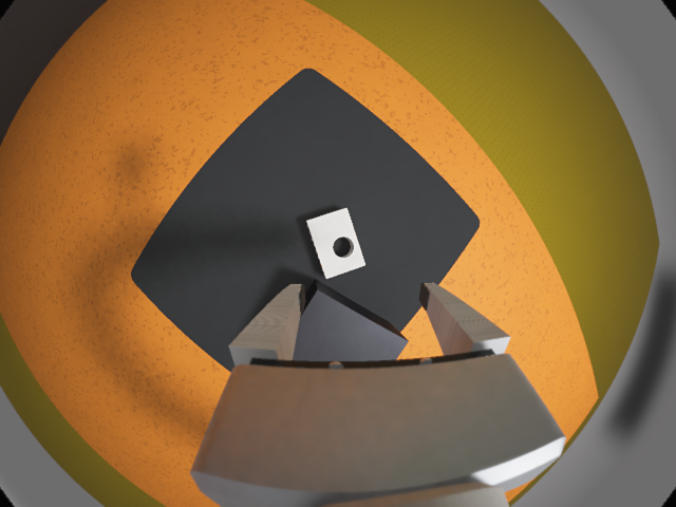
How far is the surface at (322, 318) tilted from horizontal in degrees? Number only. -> 0
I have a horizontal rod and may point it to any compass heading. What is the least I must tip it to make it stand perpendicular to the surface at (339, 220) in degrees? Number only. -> 90
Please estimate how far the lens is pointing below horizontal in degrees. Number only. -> 82
